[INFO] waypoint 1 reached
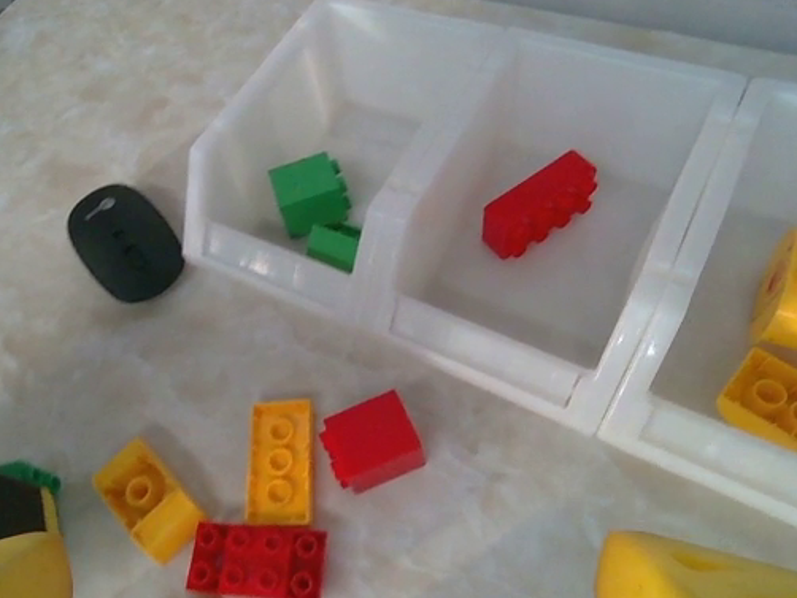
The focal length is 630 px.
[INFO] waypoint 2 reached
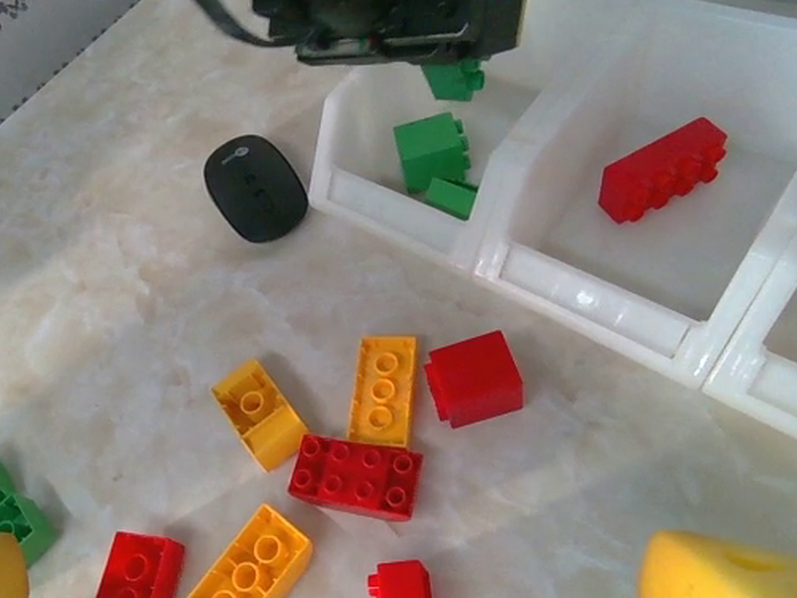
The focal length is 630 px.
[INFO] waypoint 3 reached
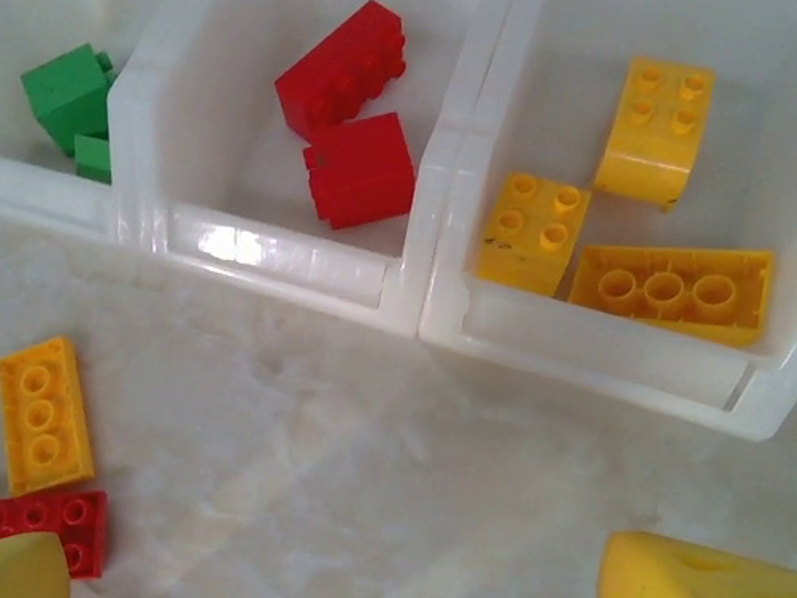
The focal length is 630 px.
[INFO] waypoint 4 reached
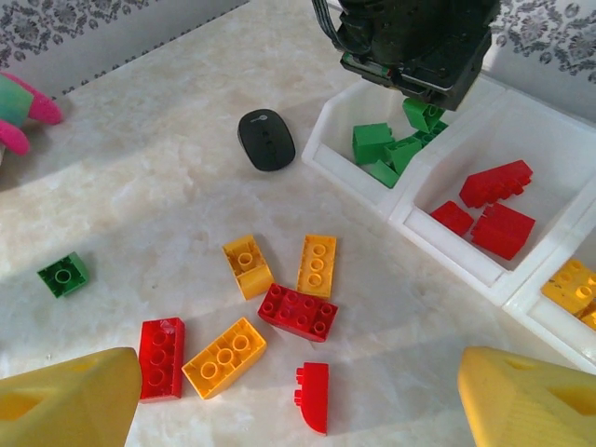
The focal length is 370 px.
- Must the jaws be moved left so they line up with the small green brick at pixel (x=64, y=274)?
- Yes
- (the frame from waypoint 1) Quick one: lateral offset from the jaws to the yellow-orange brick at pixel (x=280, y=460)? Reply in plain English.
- 1.0 inches to the left to line up with the yellow-orange brick at pixel (x=280, y=460).
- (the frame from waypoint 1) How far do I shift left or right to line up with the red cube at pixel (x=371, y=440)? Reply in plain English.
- For the red cube at pixel (x=371, y=440): 0.7 inches to the right.
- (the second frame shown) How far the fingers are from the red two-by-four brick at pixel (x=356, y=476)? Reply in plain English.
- About 8.6 inches straight-line.
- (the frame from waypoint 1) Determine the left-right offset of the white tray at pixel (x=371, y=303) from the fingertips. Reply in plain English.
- 0.8 inches to the right or so.
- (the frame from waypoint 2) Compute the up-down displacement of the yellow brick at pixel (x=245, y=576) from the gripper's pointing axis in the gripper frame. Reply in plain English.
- You need 6.5 inches down.
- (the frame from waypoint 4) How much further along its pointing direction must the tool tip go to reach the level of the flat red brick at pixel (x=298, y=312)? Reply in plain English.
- Roughly 7.2 inches ahead of the tips.
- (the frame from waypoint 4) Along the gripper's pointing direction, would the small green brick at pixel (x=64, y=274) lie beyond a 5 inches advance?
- Yes
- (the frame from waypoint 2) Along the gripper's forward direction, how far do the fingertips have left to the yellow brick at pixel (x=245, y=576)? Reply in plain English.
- 5.9 inches along the approach axis.
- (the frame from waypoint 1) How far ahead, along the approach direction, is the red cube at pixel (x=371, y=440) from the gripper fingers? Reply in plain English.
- It's 6.7 inches.
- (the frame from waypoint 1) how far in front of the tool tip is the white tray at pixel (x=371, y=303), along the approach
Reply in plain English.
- Roughly 8.6 inches.
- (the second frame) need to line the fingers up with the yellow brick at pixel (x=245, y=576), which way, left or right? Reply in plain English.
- Pretty sure it's left.
